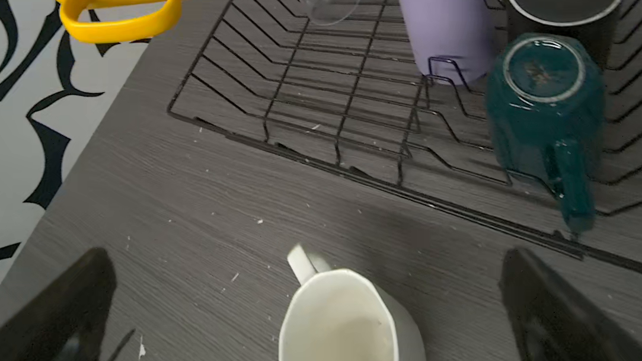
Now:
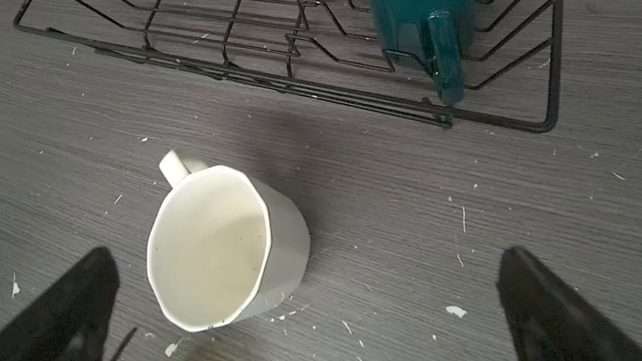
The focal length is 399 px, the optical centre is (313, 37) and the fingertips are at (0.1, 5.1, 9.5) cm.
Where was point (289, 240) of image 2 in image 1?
[410, 357]
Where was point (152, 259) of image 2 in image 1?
[283, 355]
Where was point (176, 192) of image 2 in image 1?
[304, 288]
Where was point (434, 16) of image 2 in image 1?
[561, 145]
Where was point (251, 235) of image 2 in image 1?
[364, 338]
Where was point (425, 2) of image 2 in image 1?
[551, 130]
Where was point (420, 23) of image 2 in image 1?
[544, 148]
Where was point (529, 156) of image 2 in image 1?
out of view
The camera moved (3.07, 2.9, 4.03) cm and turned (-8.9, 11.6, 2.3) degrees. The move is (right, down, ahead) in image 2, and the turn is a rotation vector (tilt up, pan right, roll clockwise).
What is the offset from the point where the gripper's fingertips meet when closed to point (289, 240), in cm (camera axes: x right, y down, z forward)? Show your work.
Same point in image 1: (410, 357)
Lens distortion: small
With the camera's turn undone = (410, 357) rotated by (8.9, -11.6, -2.3) degrees = (332, 257)
Parallax in x = 332 - 289 = 43 px
Pixels from centre = 332 - 313 = 19 px
Depth = (focal length * move right - pixels from centre * move ahead) / parallax = (399 * 3.07 - 19 * 4.03) / 43 = (1224.93 - 76.57) / 43 = 1148.36 / 43 = 26.7 cm
Right of the camera ~ -1.6 cm
Down from the camera ~ 12.7 cm
From the fingertips = (right, down, depth) - fingertips = (-1.6, 12.7, 26.7) - (0.1, 5.1, 9.5) = (-1.7, 7.6, 17.2) cm
Between the fingers? no
